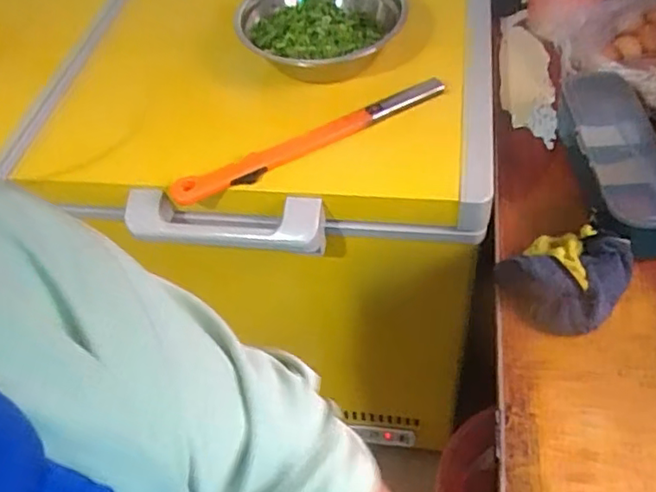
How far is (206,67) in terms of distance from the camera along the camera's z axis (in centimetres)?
132.0

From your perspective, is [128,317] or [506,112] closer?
[128,317]

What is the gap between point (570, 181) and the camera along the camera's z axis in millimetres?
751

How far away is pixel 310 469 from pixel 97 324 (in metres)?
0.166

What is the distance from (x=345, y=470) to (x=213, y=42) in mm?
1084

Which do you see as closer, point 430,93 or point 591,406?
point 591,406

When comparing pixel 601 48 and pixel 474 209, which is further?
pixel 601 48

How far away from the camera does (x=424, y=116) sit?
2.601ft

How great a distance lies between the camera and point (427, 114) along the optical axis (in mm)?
800

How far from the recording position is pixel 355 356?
1.060 meters

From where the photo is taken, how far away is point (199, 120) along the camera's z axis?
145.8 cm

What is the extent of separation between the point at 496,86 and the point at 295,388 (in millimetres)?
702

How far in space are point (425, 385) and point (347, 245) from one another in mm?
381

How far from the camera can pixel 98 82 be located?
4.747ft

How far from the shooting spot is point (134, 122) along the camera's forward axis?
1.503 m

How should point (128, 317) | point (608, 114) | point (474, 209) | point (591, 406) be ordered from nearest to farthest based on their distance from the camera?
point (128, 317) → point (591, 406) → point (474, 209) → point (608, 114)

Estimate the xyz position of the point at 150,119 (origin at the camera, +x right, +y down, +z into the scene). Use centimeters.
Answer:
(-42.8, -30.7, 149.0)

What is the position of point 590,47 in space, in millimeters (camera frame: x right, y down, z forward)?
(386, -293, 884)

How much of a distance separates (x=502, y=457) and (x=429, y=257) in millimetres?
304

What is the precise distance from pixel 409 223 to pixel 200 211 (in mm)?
269

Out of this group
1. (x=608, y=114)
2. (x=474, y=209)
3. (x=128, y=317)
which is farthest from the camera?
(x=608, y=114)

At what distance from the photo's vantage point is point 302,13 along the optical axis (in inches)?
34.72

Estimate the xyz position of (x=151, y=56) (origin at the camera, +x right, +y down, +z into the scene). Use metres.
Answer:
(-0.391, -0.422, 1.365)
